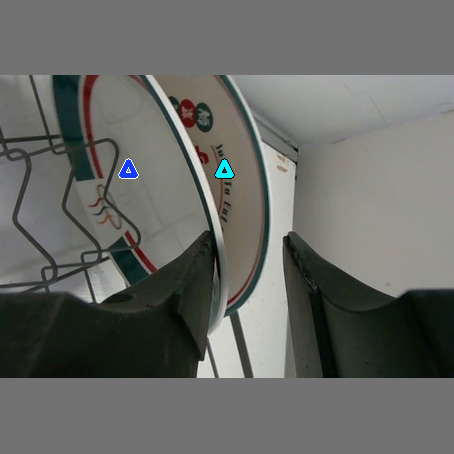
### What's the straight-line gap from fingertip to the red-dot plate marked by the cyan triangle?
roughly 4.7cm

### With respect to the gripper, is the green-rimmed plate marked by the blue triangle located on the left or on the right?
left

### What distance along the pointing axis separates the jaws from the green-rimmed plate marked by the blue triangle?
roughly 6.2cm

